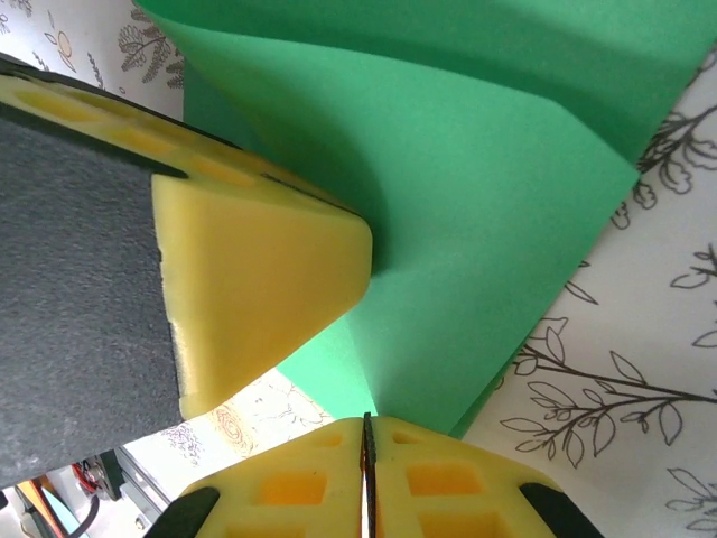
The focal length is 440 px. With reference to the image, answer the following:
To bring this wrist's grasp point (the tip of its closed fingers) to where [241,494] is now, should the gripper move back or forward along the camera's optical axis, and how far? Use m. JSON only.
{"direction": "back", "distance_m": 0.032}

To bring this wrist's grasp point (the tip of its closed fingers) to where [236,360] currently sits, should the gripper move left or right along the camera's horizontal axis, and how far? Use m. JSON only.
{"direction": "left", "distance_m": 0.019}

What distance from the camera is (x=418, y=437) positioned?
7.8 cm

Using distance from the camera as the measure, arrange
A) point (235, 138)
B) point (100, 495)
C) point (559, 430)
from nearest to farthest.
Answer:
point (559, 430) → point (235, 138) → point (100, 495)

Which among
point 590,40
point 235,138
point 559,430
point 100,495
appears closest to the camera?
point 590,40

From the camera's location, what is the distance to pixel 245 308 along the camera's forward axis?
62 millimetres

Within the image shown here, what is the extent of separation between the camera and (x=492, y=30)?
0.191 feet

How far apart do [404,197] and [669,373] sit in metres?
0.047

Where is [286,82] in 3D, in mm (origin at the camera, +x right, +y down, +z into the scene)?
(-13, -32, 76)

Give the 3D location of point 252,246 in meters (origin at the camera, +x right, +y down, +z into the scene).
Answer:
(-0.015, -0.003, 0.060)

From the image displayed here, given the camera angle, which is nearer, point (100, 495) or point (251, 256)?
point (251, 256)

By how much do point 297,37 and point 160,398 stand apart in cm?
6.4

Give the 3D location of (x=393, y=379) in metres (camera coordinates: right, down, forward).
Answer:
(0.007, 0.023, 0.092)

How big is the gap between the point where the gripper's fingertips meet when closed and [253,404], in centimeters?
6.4

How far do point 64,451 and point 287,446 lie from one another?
33 mm

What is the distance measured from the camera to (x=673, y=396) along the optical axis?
0.061 m

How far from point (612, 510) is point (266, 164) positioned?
0.291ft

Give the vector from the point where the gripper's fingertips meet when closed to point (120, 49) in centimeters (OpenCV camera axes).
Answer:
(-6.7, -9.5, 2.4)

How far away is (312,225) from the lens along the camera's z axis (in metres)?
0.067

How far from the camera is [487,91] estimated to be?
60 mm

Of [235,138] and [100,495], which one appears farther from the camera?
[100,495]

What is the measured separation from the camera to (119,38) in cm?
11.6

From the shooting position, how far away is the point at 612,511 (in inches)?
2.92

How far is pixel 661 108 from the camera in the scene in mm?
50

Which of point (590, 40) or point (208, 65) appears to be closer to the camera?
point (590, 40)

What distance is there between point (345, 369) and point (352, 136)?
0.172 ft

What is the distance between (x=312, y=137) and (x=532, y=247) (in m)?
0.044
